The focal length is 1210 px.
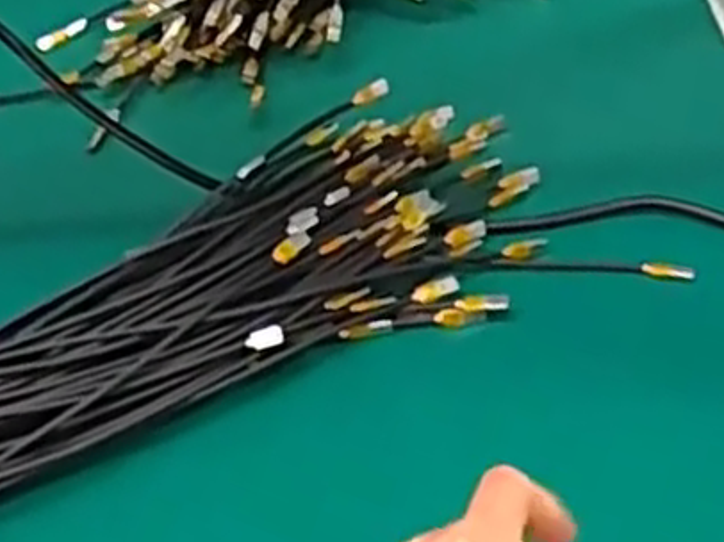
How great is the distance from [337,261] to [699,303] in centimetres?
17.4

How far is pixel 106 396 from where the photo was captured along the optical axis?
0.52 metres

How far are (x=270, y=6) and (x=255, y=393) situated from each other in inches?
12.46

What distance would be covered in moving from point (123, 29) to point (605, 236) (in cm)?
37.5

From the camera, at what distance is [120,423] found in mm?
528

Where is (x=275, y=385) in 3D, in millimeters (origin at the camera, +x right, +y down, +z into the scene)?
(-39, 52, 554)

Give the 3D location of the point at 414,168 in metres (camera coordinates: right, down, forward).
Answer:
(0.028, -0.055, 0.647)

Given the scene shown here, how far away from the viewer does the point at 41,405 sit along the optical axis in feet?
1.73

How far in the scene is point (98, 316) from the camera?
56.4 cm

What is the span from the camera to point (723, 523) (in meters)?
0.50

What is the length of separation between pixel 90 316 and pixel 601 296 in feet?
0.79

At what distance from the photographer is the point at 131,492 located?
21.04 inches

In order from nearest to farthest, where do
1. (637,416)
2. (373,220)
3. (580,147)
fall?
(637,416), (373,220), (580,147)

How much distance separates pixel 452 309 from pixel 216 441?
126mm

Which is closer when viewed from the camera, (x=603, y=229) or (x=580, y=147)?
(x=603, y=229)

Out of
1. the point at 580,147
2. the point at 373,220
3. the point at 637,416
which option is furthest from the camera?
the point at 580,147

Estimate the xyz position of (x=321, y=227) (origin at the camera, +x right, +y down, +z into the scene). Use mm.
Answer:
(-20, -22, 599)

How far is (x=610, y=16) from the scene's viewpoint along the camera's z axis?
0.78 metres

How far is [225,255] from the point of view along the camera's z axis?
1.905 ft

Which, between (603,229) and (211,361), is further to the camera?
(603,229)

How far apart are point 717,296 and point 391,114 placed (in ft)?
0.75

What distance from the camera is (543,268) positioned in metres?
0.60
